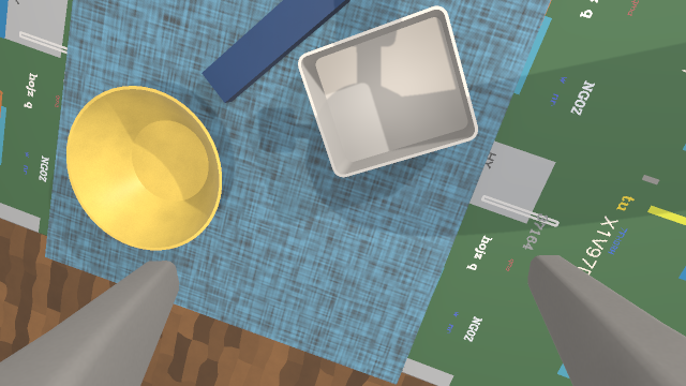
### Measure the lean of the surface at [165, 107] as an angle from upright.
35 degrees

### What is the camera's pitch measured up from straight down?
18 degrees

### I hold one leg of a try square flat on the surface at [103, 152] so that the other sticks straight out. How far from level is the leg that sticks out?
35 degrees

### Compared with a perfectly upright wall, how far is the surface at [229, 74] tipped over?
90 degrees

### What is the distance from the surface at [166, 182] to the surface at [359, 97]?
6.8 in

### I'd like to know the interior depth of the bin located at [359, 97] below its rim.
1.7 in

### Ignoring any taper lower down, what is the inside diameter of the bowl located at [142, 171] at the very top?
4.7 in

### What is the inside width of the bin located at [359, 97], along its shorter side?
3.1 in

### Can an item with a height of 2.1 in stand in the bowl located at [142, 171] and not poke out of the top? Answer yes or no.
no

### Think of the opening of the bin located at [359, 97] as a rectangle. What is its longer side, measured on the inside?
3.7 in

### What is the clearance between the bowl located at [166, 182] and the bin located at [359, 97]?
3.0 in

